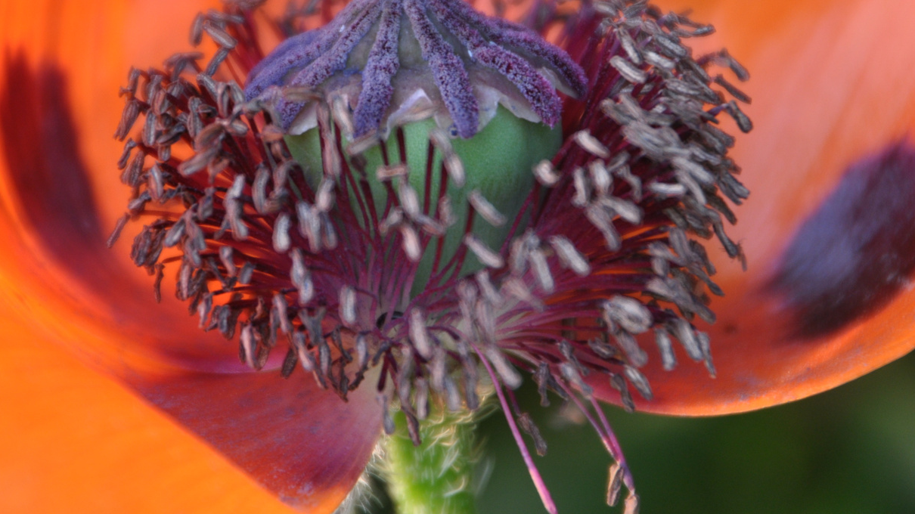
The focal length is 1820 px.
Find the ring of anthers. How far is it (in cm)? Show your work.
Position in the image: (355, 243)
Opposite edges: (134, 193), (733, 218)
Size in the image = √((733 - 134)² + (218 - 193)²) = 600 px
Physical size ≈ 4.4 cm
Depth = focal length · physical size / size in the image = 1820 · 4.4 / 600 = 13.3 cm
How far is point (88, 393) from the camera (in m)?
0.108
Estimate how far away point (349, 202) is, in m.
0.133
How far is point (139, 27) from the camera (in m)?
0.161
